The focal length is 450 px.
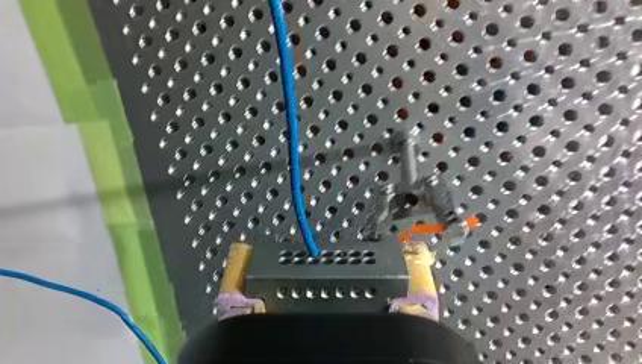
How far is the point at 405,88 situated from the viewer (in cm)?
29.3

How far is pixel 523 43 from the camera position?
27.5 cm

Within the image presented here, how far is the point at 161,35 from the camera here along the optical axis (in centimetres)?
30.7

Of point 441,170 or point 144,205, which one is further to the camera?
point 144,205

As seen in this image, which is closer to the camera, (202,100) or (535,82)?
(535,82)

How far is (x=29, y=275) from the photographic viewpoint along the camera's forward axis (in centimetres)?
39.3

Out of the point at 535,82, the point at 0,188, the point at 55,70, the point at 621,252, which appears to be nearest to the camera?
the point at 535,82

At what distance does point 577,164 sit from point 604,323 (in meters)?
0.119

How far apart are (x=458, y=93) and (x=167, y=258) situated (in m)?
0.249

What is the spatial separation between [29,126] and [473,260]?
34.4 cm

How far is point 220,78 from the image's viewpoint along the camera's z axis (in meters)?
0.310

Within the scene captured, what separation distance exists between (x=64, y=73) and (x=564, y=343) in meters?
0.408

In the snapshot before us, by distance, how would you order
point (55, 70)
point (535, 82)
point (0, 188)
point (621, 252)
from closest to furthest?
1. point (535, 82)
2. point (621, 252)
3. point (55, 70)
4. point (0, 188)

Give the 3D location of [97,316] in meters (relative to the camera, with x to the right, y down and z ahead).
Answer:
(-0.194, 0.105, 0.395)

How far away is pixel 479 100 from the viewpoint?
0.948 ft

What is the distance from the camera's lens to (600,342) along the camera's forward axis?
0.326 m

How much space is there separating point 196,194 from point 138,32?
117mm

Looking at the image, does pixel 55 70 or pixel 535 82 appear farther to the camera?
pixel 55 70

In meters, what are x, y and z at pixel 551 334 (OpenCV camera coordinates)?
(0.165, 0.101, 0.330)

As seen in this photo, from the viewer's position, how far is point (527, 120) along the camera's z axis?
28.8 centimetres

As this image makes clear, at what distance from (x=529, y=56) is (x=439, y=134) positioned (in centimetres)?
6.9

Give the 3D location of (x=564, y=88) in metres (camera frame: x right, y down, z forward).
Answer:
(0.148, -0.065, 0.281)

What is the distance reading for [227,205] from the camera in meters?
0.339
